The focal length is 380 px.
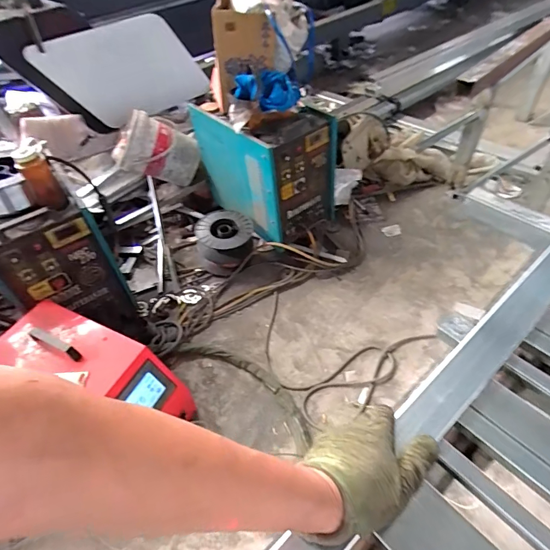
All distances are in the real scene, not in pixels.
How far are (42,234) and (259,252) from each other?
3.205ft

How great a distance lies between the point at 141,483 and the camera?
0.240 metres

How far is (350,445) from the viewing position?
39.0 centimetres

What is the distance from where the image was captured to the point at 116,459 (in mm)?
230

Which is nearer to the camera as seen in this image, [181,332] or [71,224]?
[71,224]

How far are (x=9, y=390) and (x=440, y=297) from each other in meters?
1.693

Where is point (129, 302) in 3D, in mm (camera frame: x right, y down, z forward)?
(-631, 120, 1645)

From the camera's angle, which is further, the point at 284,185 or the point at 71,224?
the point at 284,185

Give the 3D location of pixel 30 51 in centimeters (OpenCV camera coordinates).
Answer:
(-119.5, -109.6, 186.0)

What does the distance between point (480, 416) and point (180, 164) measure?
1857 mm

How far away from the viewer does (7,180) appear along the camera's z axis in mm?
1235

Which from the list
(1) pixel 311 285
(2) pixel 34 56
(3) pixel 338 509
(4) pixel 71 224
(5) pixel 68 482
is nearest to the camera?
(5) pixel 68 482

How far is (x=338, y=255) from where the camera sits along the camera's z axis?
6.097 ft

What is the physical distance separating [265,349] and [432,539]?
118.7 cm

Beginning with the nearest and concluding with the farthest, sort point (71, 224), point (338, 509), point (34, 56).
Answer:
point (338, 509) → point (71, 224) → point (34, 56)

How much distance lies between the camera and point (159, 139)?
1.927 metres

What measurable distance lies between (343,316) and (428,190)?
0.990 meters

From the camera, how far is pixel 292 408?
136.3 centimetres

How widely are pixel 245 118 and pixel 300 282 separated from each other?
748 millimetres

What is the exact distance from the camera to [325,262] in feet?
5.985

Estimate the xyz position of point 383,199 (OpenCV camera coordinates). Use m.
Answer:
(0.607, -0.421, 2.125)

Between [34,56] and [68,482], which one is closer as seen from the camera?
[68,482]

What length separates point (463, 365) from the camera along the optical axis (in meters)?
0.480
